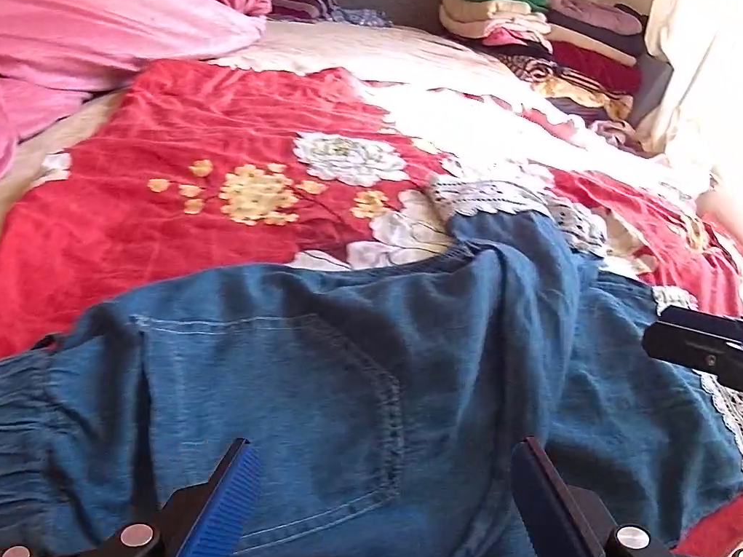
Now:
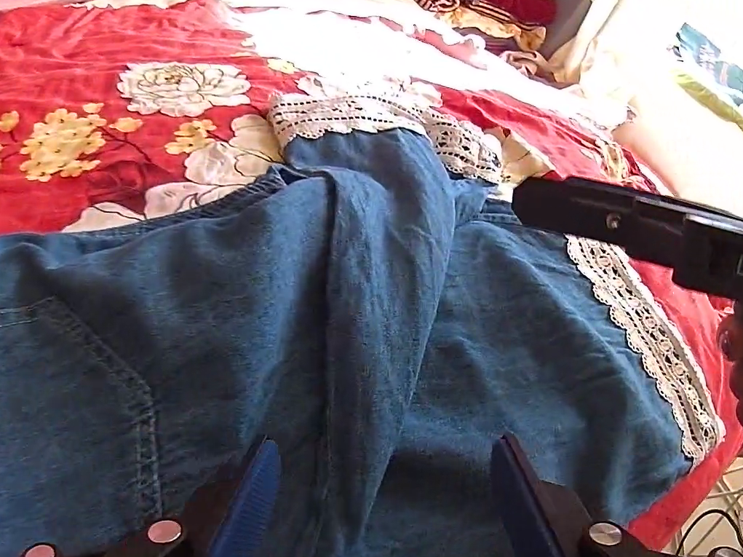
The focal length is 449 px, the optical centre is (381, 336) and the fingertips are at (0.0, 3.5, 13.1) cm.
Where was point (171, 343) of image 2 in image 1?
[416, 352]
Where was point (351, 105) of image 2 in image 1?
[493, 188]
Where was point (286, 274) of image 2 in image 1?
[484, 315]
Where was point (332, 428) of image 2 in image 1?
[510, 420]
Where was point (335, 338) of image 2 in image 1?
[512, 360]
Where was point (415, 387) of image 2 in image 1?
[558, 401]
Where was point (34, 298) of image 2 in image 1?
[298, 313]
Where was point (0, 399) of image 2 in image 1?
[272, 380]
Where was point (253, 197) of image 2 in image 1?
[454, 262]
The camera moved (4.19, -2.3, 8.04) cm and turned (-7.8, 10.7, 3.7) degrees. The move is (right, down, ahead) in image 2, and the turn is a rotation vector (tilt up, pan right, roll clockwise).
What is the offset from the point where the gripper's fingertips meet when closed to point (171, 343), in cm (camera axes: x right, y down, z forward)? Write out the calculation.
Match in image 1: (416, 352)
Lens distortion: too large to triangulate
Depth: about 12.9 cm
Right of the camera: about -6.5 cm
Down from the camera: about 0.2 cm
Offset = (right, down, depth) - fingertips = (-6.5, 0.2, 12.9) - (0.0, 3.5, 13.1) = (-6.5, -3.3, -0.2) cm
Between the fingers? no
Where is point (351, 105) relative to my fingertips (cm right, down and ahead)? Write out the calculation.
Match in image 1: (493, 188)
Lens distortion: too large to triangulate
Depth: about 29.3 cm
Right of the camera: about -2.2 cm
Down from the camera: about -16.7 cm
Offset = (right, down, depth) - fingertips = (-2.2, -16.7, 29.3) - (0.0, 3.5, 13.1) = (-2.2, -20.2, 16.2) cm
Between the fingers? no
